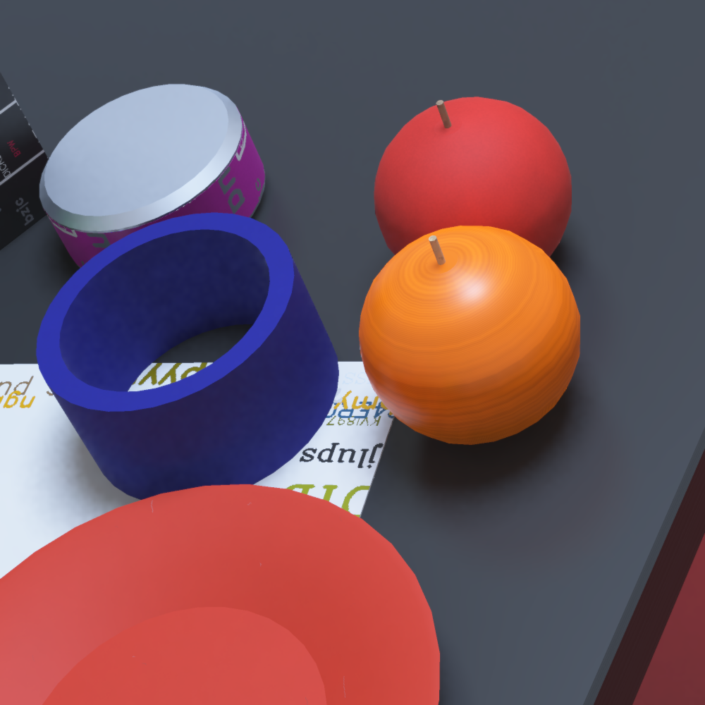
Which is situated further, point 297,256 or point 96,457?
point 297,256

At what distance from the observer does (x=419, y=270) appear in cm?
56.6

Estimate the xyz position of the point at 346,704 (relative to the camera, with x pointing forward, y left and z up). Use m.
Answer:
(0.532, 0.002, -0.102)

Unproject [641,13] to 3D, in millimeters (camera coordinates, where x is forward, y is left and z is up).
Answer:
(732, -115, 135)

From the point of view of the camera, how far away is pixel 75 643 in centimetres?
58.3

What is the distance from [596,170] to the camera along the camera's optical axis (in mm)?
674

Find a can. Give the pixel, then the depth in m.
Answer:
(149, 166), 0.702 m

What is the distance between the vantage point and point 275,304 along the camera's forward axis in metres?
0.601

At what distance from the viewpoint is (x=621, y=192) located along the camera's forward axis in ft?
2.170

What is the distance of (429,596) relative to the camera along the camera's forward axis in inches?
22.06

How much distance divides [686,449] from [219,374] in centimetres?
14.9

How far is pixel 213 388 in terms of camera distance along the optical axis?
586mm

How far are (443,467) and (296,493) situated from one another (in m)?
0.050

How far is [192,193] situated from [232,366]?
121 mm

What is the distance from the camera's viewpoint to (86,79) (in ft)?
2.714

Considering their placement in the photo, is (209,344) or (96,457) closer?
(96,457)

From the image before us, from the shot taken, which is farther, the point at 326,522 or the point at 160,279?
the point at 160,279

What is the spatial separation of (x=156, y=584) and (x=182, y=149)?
191mm
